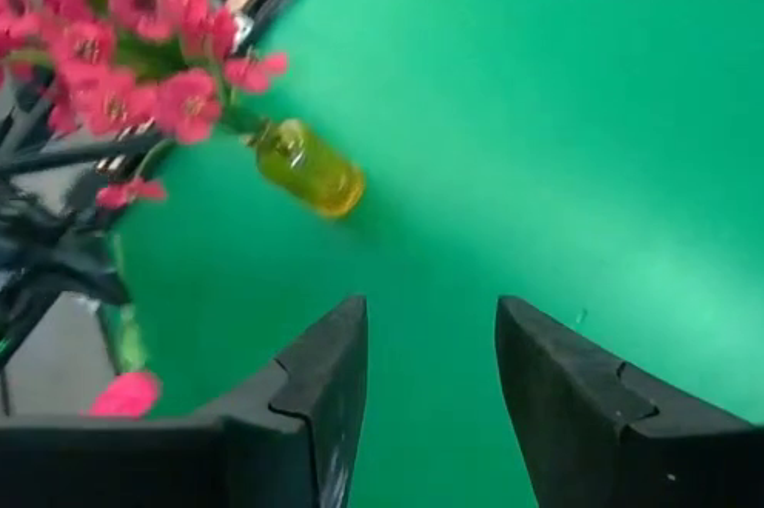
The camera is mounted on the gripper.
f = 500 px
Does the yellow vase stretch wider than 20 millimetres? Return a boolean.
True
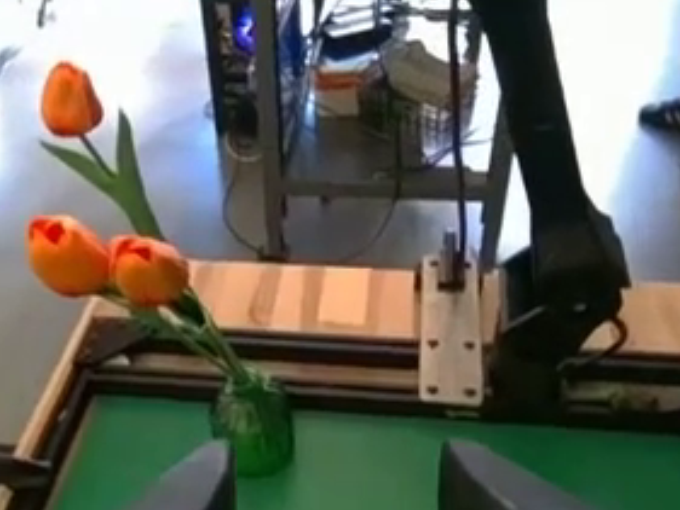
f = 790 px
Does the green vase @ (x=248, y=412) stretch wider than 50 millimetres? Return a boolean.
True
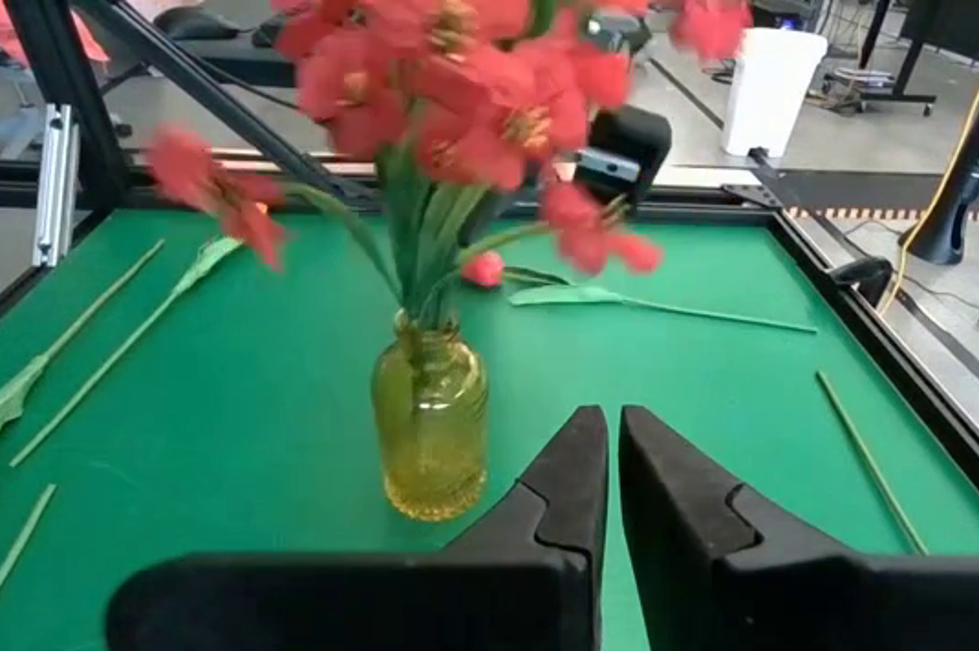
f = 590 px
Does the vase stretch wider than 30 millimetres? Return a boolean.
True
